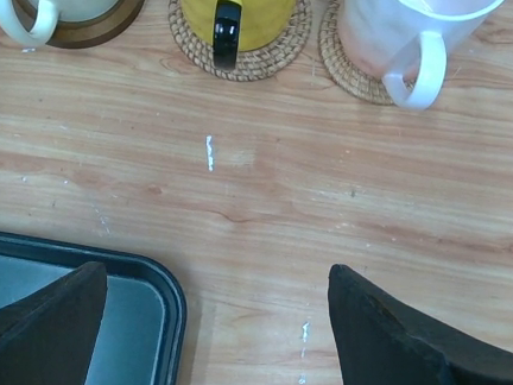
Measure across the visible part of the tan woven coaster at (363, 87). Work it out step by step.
Physical span ≈ 7.5 cm
Edge pixels: (324, 14), (367, 100)
Apparent span = √((367 − 324)² + (100 − 14)²) = 96 px
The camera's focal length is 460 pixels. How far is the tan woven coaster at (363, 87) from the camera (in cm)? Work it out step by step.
Depth = focal length × physical span / apparent span = 460 × 7.5 / 96 = 35.9 cm
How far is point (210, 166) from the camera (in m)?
0.333
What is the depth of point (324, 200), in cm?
33.3
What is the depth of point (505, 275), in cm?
33.0
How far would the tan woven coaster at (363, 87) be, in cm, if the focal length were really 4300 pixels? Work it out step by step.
Depth = focal length × physical span / apparent span = 4300 × 7.5 / 96 = 335.9 cm
